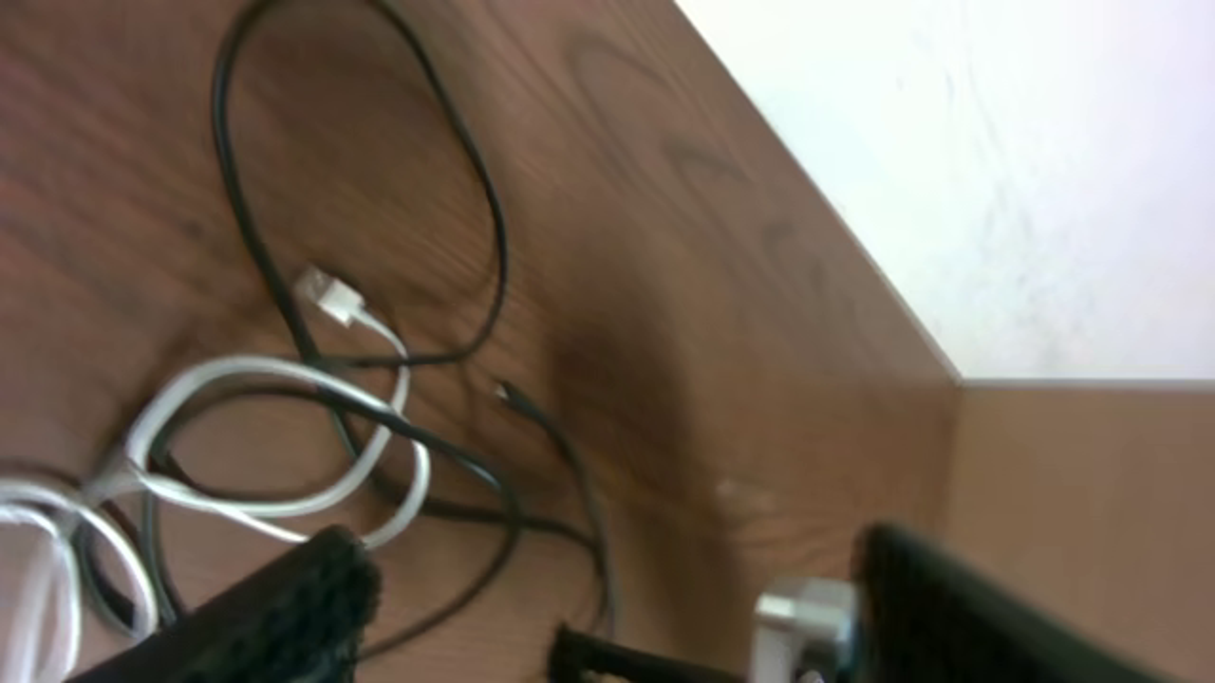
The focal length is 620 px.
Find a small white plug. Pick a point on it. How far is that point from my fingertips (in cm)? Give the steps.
Where the fingertips would meet: at (606, 559), depth ≈ 9.5 cm
Small white plug: at (335, 296), depth ≈ 26.7 cm
Forward = object depth − fingertip depth = 26.7 − 9.5 = 17.2 cm
Right of the fingertips ≈ -12.0 cm
Down from the fingertips ≈ -5.3 cm
Total distance = √(forward² + right² + down²) = √(17.2² + (-12.0)² + (-5.3)²) = 21.6 cm
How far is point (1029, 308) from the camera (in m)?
0.69
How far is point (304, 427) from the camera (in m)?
0.26
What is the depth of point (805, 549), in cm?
56.2
